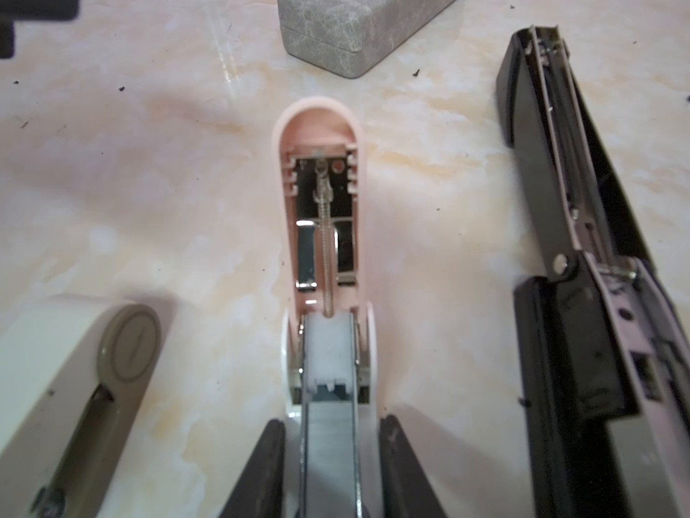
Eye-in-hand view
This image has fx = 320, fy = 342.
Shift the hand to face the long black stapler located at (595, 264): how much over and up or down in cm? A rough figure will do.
right 8, then up 4

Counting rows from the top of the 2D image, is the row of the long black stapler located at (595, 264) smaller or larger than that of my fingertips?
smaller

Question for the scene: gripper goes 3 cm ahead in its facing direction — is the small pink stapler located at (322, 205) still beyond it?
no

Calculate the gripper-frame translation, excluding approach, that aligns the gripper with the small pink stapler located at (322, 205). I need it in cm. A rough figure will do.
left 0, then up 6

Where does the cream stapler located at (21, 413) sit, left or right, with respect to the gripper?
left

